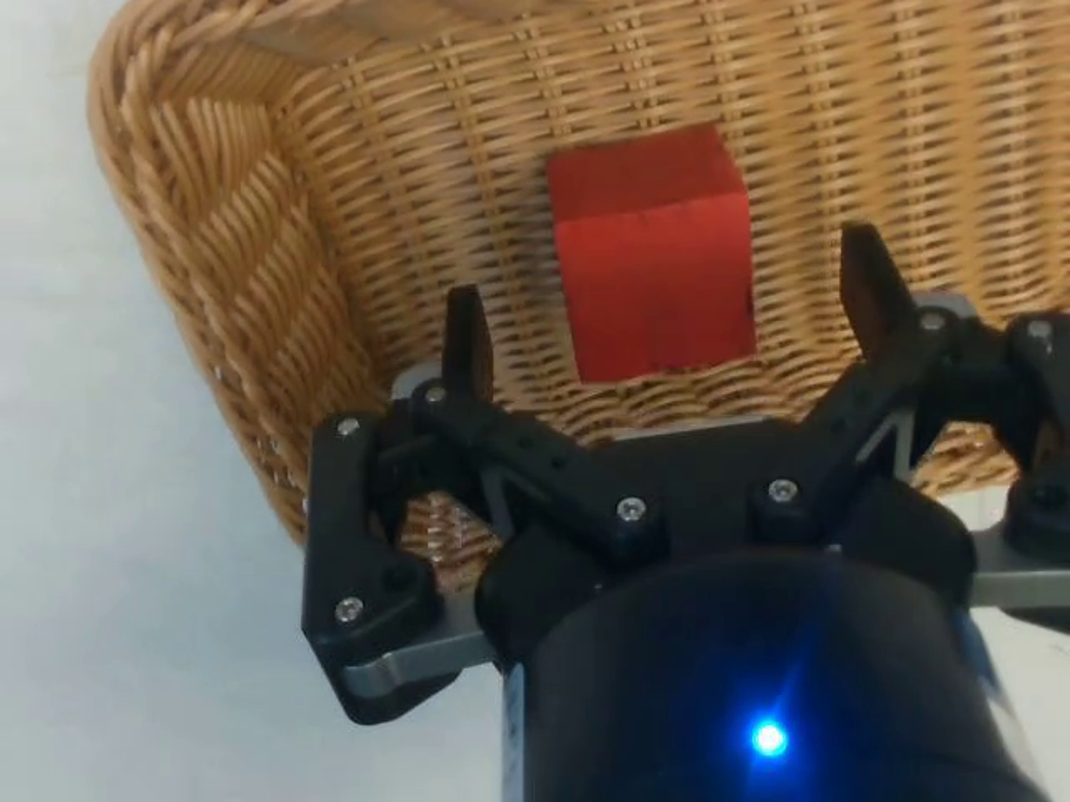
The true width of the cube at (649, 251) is 48 mm.
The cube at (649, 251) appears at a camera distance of 260 mm.
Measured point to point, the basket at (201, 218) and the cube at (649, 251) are 115 mm apart.
